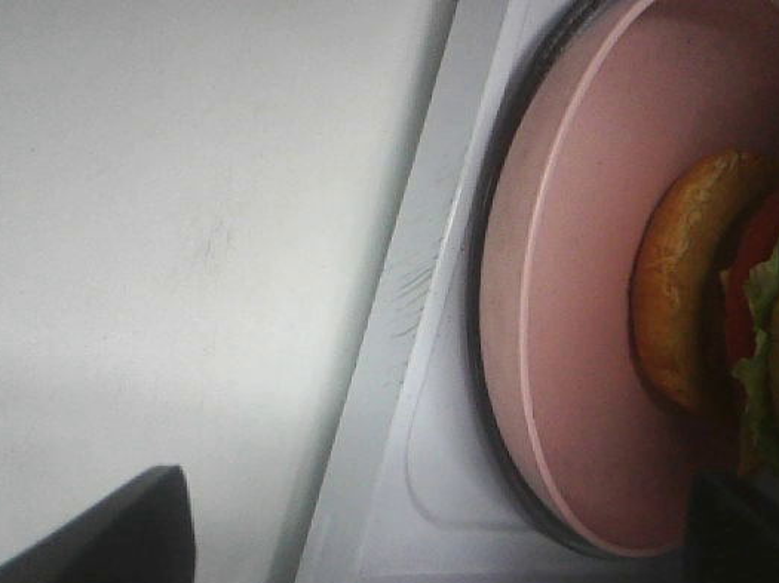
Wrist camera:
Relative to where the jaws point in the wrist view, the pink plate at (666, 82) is 5.9 centimetres up.
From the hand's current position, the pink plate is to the right.
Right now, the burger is 17.3 centimetres from the gripper tips.
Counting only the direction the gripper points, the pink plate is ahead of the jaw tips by 18.0 centimetres.
